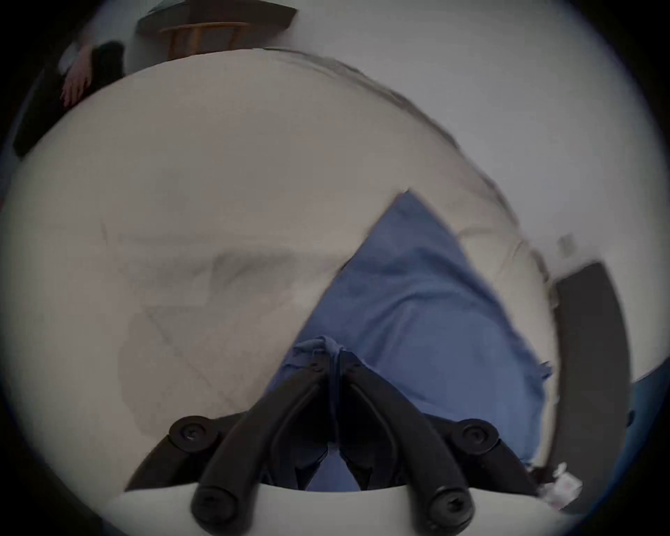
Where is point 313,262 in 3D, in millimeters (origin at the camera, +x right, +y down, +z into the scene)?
(-16, -5, 146)

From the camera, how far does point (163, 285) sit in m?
0.09

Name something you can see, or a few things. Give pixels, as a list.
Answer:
- shirt (416,309)

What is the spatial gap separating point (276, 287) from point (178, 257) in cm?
7.2

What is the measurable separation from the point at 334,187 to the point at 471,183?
54.2cm

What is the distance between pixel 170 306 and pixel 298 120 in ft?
0.89

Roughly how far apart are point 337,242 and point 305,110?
0.816ft

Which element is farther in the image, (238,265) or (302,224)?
(302,224)

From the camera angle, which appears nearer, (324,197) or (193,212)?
(193,212)

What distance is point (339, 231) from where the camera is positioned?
0.551 feet

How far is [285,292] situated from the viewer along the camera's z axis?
128 mm

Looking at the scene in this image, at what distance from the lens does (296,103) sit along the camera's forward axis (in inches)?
9.79

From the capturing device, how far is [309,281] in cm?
13.8

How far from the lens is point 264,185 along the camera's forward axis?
6.16 inches

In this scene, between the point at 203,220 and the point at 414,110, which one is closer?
the point at 203,220

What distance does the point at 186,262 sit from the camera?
0.350 ft

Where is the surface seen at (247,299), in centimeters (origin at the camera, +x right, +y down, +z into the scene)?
(-5.5, 1.9, 11.6)

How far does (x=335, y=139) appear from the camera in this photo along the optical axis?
237 millimetres
